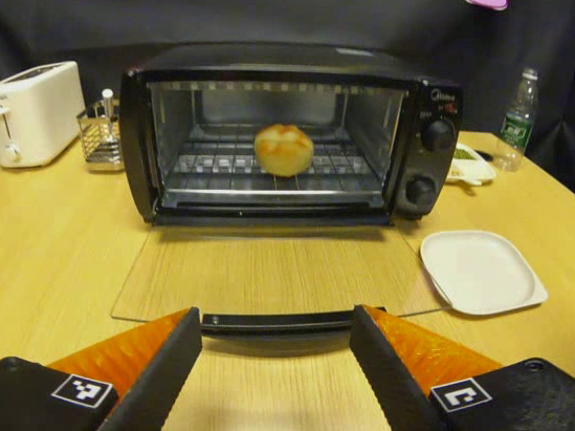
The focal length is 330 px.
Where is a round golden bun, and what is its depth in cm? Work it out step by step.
Location: (282, 145)
Edge pixels: (255, 150), (313, 150)
Size in pixels = 313 - 255 = 58 px
Real size: about 6.3 cm
Distance from the camera = focal length * real size / size in pixels = 330 * 6.3 / 58 = 35.8 cm
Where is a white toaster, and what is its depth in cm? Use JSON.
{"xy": [35, 100], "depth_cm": 39.2}
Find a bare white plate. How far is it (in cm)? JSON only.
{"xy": [486, 281], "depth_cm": 28.1}
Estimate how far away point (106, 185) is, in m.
0.418
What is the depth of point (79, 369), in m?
0.077
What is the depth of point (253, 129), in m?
0.498
